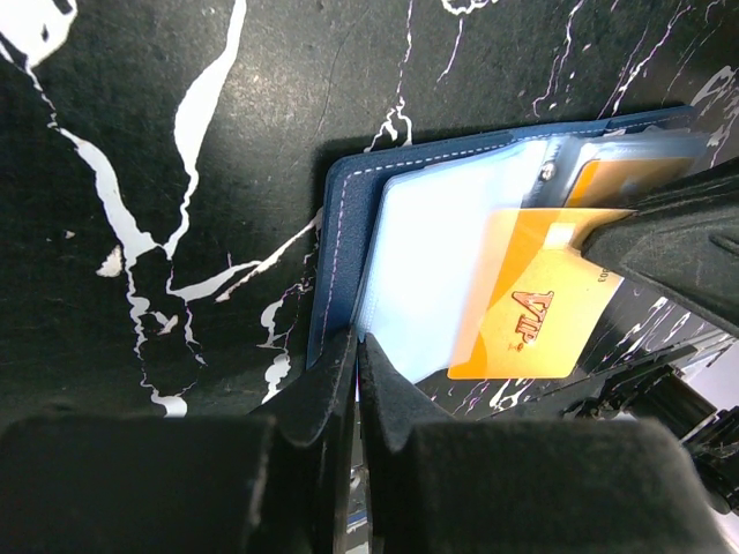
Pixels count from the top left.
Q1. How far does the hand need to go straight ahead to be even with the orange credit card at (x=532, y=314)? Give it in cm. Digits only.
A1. 2.0

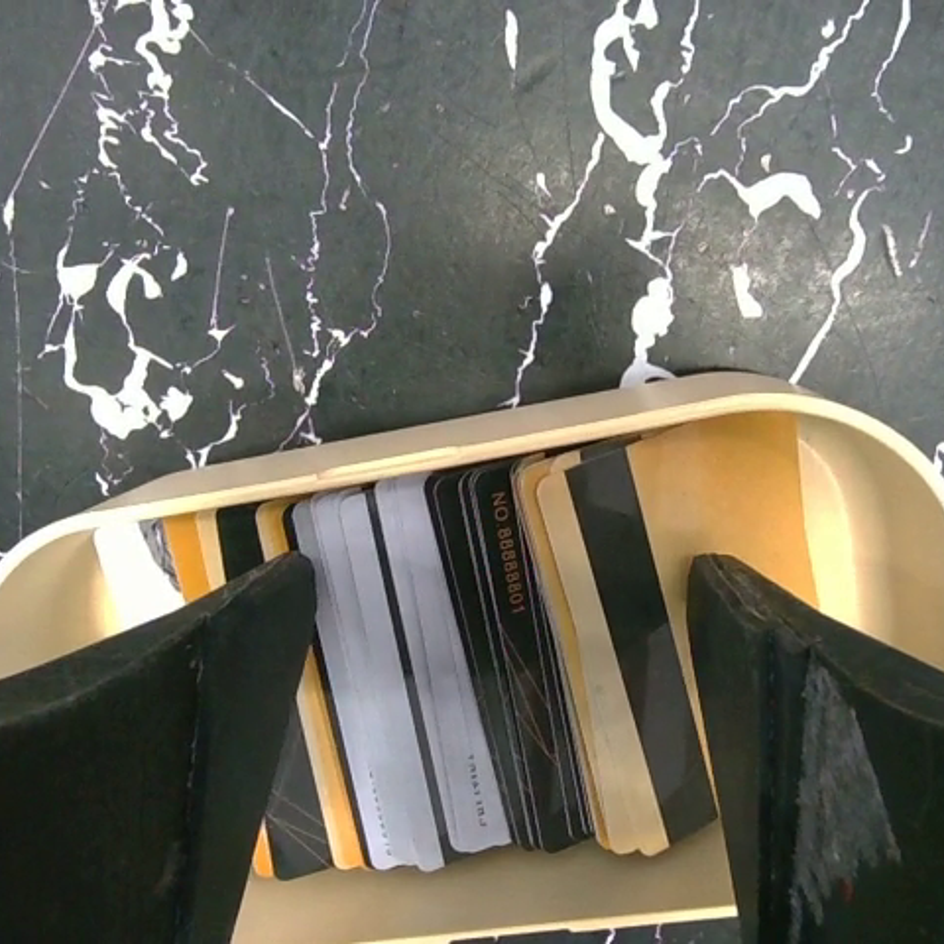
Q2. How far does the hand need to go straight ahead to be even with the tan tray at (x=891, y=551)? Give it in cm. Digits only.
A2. 0.8

